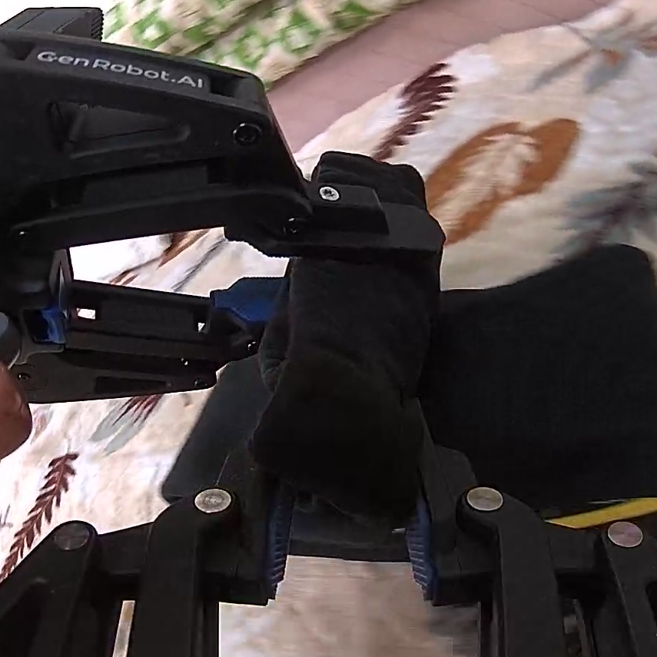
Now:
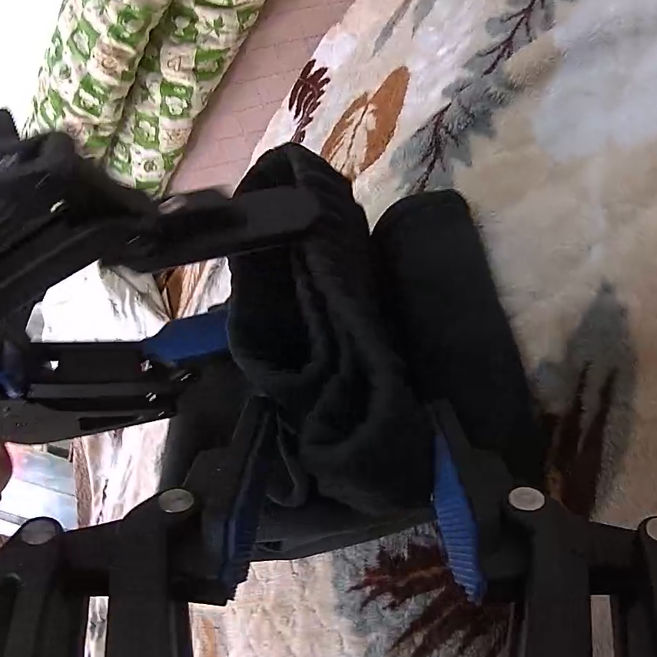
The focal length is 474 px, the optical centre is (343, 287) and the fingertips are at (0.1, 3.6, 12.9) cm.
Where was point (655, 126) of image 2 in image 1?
out of view
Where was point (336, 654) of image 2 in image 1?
out of view
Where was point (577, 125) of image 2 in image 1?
out of view
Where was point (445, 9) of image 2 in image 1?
[629, 92]
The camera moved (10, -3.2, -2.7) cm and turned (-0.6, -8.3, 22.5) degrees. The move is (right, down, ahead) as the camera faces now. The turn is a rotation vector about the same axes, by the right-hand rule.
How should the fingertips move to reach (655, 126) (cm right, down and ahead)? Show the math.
Same point in image 1: out of view, so can't triangulate
Depth ~ 11.4 cm
Right of the camera ~ 9.4 cm
Down from the camera ~ -4.9 cm
From the fingertips = (right, down, depth) - fingertips = (9.4, -4.9, 11.4) - (0.1, 3.6, 12.9) = (9.3, -8.5, -1.5) cm
Would closing now pinch that exact spot? no
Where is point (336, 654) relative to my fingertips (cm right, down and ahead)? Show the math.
Same point in image 1: out of view, so can't triangulate
Depth ~ 14.7 cm
Right of the camera ~ -0.3 cm
Down from the camera ~ 14.6 cm
From the fingertips = (right, down, depth) - fingertips = (-0.3, 14.6, 14.7) - (0.1, 3.6, 12.9) = (-0.4, 11.0, 1.8) cm
Would closing now pinch that exact spot? no
